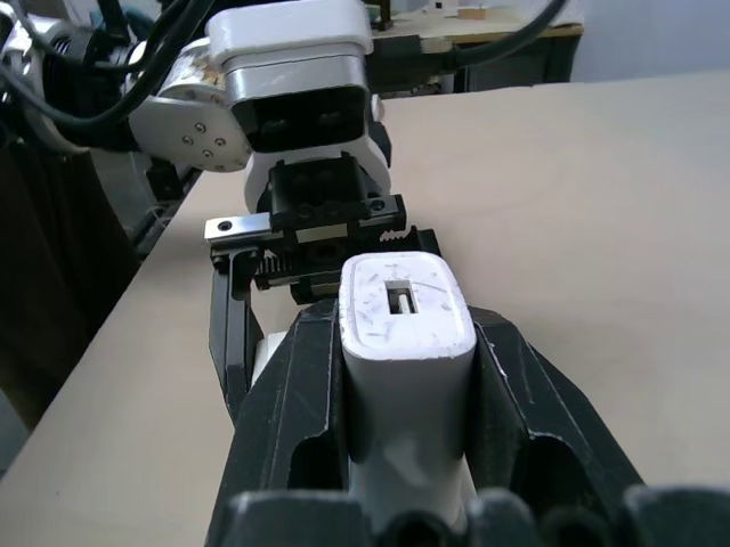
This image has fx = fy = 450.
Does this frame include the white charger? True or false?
true
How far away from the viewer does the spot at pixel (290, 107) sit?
about 13.7 centimetres
